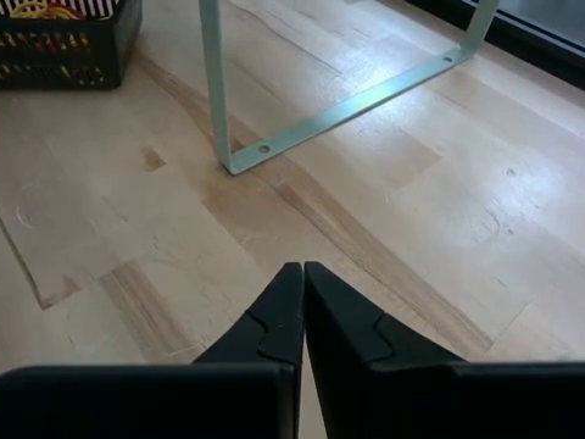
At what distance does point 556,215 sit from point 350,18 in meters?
0.22

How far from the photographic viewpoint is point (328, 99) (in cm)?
26.7

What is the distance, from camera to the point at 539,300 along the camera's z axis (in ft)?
0.62

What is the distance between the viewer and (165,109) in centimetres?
25.0

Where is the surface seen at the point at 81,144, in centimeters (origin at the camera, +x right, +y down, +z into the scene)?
(-12.5, -4.4, 22.6)

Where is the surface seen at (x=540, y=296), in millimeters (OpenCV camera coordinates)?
(116, 36, 189)

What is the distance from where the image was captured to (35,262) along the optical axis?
7.05 inches

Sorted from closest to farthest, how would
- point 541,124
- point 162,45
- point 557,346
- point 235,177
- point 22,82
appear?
1. point 557,346
2. point 235,177
3. point 22,82
4. point 541,124
5. point 162,45

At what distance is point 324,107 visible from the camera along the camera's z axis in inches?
10.30

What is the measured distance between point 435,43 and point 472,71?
42 millimetres

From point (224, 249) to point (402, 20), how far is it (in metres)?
0.27

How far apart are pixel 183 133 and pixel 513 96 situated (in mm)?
228

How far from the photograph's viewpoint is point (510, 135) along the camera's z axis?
256 mm

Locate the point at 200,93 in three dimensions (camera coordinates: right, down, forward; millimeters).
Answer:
(-62, -85, 262)

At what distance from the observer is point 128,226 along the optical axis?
195 mm

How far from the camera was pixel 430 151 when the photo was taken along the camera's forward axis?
243 mm

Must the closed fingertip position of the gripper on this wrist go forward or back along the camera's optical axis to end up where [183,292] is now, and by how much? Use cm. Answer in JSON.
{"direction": "forward", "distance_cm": 6.7}

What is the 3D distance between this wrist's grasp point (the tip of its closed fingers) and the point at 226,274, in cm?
8.3

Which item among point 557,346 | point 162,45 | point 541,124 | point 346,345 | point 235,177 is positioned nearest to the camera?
point 346,345

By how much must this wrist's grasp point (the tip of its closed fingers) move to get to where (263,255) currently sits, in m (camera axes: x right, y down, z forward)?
(-0.019, 0.000, 0.082)

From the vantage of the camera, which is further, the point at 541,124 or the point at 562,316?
the point at 541,124

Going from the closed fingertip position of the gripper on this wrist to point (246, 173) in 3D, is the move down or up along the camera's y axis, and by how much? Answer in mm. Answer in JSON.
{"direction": "up", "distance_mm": 43}

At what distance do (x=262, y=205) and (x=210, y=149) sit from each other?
0.170 feet

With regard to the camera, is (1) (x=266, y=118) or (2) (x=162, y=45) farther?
(2) (x=162, y=45)

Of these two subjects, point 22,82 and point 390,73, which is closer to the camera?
point 22,82

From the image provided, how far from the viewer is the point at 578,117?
273 millimetres

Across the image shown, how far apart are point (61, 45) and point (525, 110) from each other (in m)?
0.30
